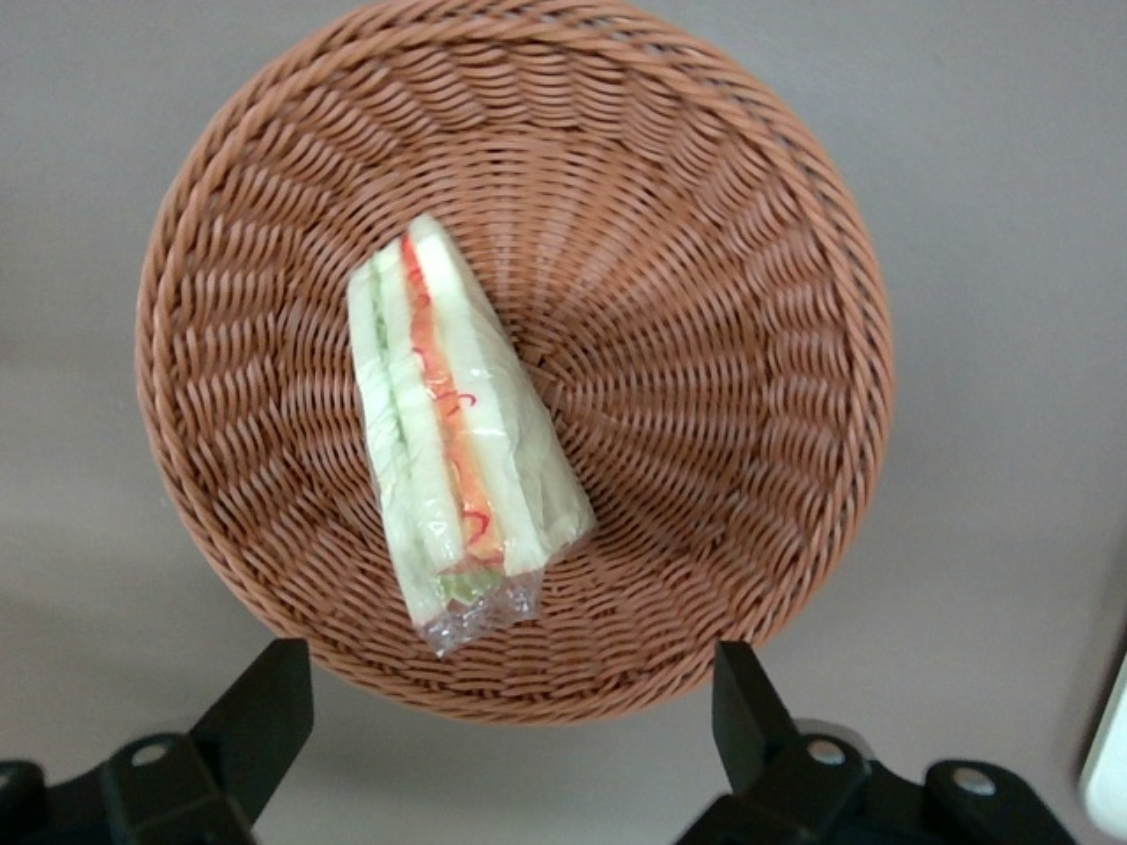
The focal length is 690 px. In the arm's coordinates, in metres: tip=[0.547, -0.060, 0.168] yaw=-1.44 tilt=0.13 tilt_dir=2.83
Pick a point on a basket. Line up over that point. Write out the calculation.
Basket: at (662, 238)
Spot straight below the gripper: (534, 566)
Offset right in the image ≈ 0.046 m
Offset up in the image ≈ 0.094 m
Image right, in the arm's axes = (cos(yaw), sin(yaw)) = (cos(-1.44), sin(-1.44)) = (0.130, -0.991)
Image up, in the arm's axes = (-sin(yaw), cos(yaw)) = (0.991, 0.130)
Move = offset right * image right + offset up * image up = 0.046 * (0.130, -0.991) + 0.094 * (0.991, 0.130) = (0.099, -0.033) m
Target = tip + move = (0.547, -0.060) + (0.099, -0.033) = (0.646, -0.093) m
Length of the move = sqrt(0.099^2 + (-0.033)^2) = 0.104 m
Lined up already (within 0.02 m)? 0.104 >= 0.02, so no
